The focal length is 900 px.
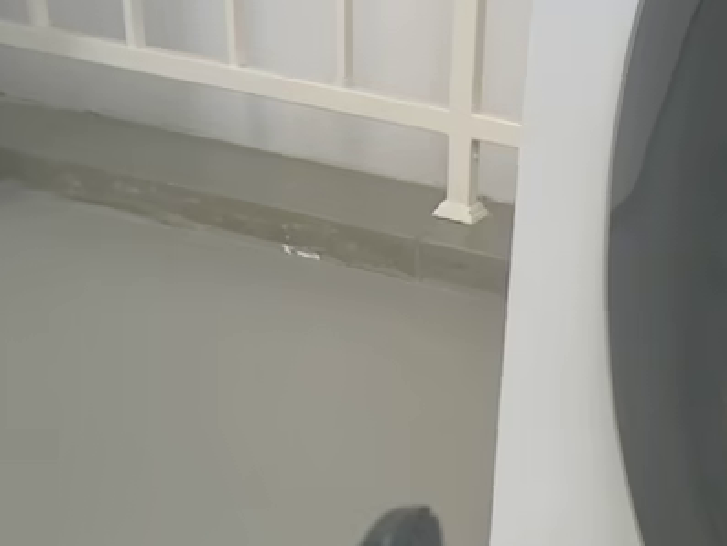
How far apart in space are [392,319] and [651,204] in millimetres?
862

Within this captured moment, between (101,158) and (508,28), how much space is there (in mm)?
684

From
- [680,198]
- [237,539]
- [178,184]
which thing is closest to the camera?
[680,198]

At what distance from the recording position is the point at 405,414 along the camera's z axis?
1.066 meters

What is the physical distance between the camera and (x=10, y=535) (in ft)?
2.881

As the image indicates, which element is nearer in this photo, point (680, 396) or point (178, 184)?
point (680, 396)

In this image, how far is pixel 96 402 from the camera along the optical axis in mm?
1092

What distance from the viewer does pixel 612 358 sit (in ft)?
1.563

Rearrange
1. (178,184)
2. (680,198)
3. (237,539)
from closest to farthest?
1. (680,198)
2. (237,539)
3. (178,184)

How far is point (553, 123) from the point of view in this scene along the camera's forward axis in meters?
0.470

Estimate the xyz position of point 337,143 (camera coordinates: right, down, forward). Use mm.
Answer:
(-33, -197, 1485)

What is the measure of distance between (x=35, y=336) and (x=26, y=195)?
1.709ft

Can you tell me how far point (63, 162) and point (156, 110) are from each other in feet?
0.520

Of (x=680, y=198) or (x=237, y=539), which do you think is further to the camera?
(x=237, y=539)

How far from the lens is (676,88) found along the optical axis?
0.409m

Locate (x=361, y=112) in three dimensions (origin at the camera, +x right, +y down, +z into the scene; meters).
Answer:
(0.002, -0.228, 1.373)

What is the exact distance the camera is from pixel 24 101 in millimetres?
1735

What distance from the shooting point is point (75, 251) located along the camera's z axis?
1486 mm

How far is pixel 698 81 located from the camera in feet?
1.322

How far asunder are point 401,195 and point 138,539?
735 millimetres

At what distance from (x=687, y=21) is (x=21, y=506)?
760 millimetres

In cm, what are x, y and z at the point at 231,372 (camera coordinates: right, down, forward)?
(-14.9, 12.0, 115.0)
